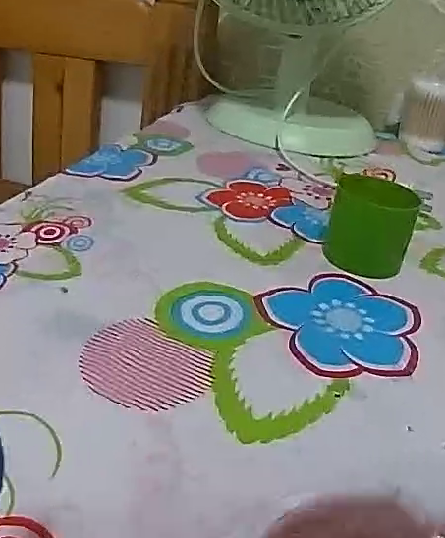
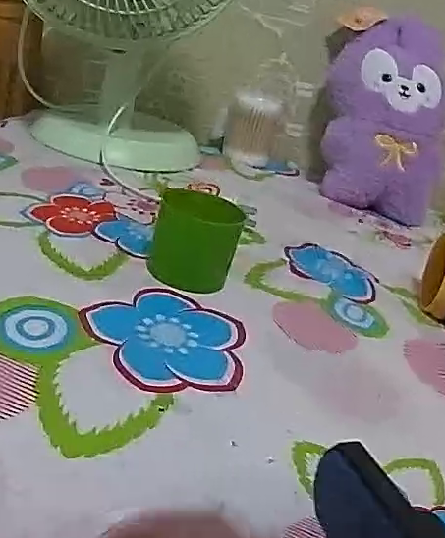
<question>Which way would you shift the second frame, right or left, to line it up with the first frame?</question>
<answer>right</answer>
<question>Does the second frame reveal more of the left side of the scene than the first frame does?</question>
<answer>no</answer>
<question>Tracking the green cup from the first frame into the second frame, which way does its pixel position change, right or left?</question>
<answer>left</answer>
